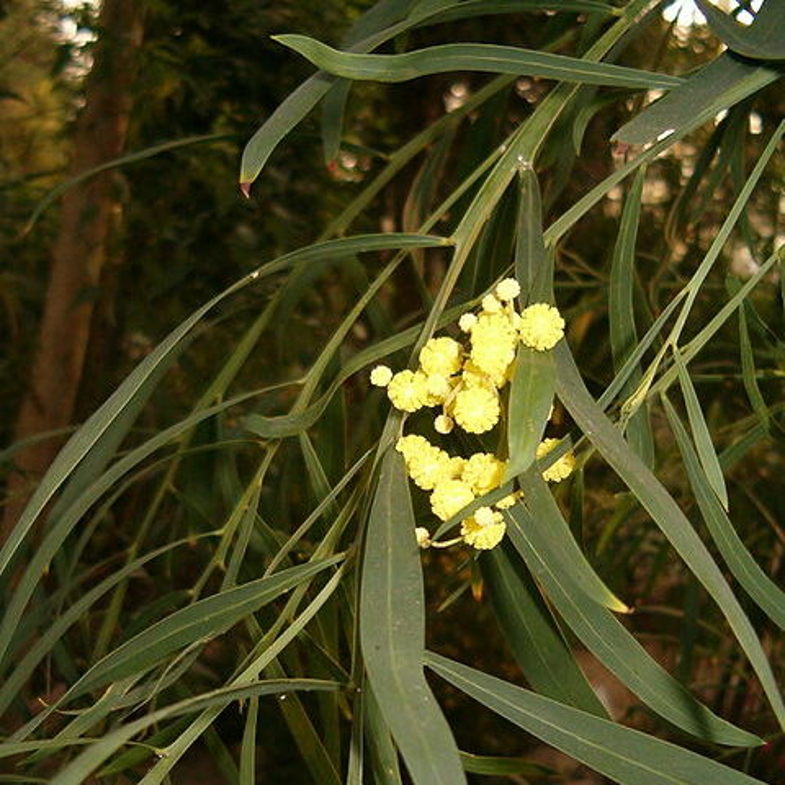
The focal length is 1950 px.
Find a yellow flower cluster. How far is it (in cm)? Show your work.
Location: (470, 409)
Edge pixels: (440, 543), (502, 282)
Size in pixels = √((502 − 440)² + (543 − 282)²) = 268 px
Actual size ≈ 5.7 cm
Distance from the camera = focal length × actual size / size in pixels = 1950 × 5.7 / 268 = 41.5 cm
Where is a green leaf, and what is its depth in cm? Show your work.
Location: (470, 61)
Edge pixels: (273, 38), (679, 80)
Size in pixels = √((679 − 273)² + (80 − 38)²) = 408 px
Actual size ≈ 9.4 cm
Distance from the camera = focal length × actual size / size in pixels = 1950 × 9.4 / 408 = 44.9 cm
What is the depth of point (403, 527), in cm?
40.9
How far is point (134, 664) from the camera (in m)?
0.451
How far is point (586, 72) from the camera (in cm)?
45.9
